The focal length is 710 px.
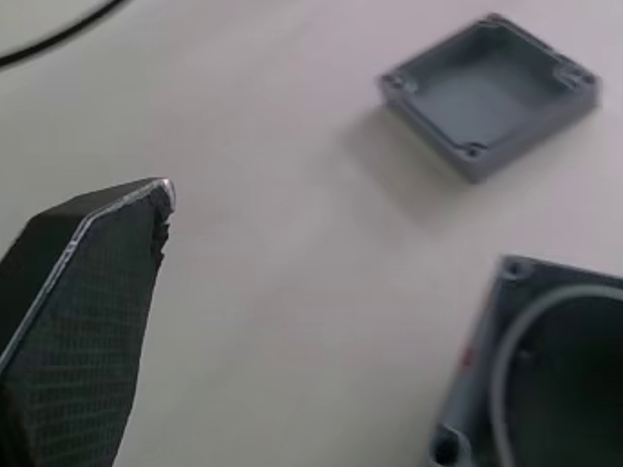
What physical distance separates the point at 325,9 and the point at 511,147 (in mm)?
168

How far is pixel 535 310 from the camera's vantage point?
19.5 cm

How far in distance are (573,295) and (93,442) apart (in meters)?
0.149

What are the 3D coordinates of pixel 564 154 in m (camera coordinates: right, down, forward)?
(0.103, -0.032, 0.282)

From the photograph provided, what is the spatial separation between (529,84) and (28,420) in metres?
0.290

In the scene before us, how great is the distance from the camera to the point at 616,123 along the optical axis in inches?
11.07

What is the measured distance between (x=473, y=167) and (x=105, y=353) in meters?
0.225

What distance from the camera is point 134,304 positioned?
9.0cm

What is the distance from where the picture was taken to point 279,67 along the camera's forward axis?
0.381 meters

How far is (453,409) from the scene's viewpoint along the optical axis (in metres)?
0.182

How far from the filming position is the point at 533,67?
315 millimetres

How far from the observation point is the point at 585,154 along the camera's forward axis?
278 millimetres

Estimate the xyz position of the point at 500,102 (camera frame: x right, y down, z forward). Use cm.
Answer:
(8.5, -5.9, 30.9)

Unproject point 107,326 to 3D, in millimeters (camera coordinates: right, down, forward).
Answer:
(-22, 10, 82)

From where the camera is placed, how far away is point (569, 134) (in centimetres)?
28.7

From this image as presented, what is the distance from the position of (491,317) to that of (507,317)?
10 mm

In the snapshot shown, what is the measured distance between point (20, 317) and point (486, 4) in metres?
0.337

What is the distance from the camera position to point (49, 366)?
7.0cm
